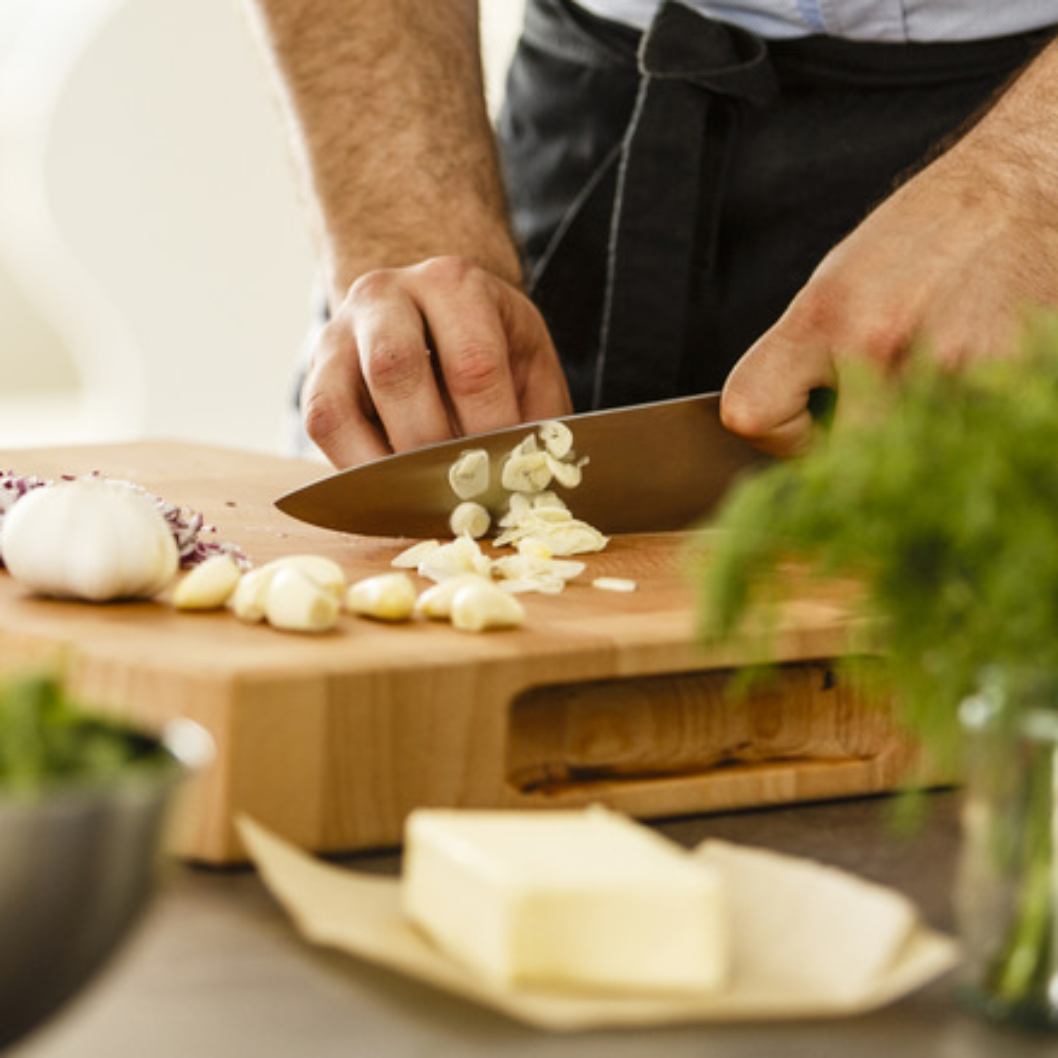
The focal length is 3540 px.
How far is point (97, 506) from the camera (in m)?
1.296
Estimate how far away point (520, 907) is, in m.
0.975
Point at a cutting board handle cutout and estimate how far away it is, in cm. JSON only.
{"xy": [694, 723], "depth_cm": 125.8}
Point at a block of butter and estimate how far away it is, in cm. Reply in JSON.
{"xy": [566, 899], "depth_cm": 97.7}
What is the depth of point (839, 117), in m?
1.714
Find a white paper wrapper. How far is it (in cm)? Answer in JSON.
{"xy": [769, 943], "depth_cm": 102.4}
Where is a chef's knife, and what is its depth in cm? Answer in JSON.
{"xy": [607, 496], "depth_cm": 152.5}
